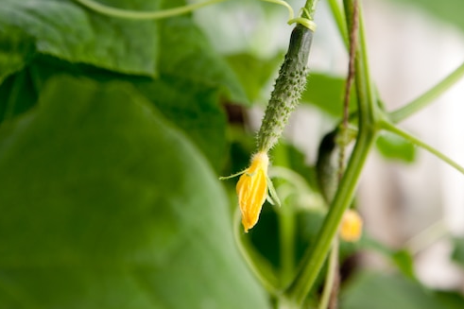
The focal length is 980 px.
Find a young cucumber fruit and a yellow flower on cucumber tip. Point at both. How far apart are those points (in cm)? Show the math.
Young cucumber fruit: at (286, 88), depth ≈ 34.1 cm
Yellow flower on cucumber tip: at (255, 190), depth ≈ 34.2 cm
Offset across the image ≈ 3.7 cm
Depth offset = 34.2 - 34.1 = 0.1 cm
Distance = √(offset across the image² + depth offset²) = √(3.7² + 0.1²) = 3.7 cm
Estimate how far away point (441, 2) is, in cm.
25.6
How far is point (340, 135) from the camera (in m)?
0.410
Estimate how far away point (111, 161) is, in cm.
32.5
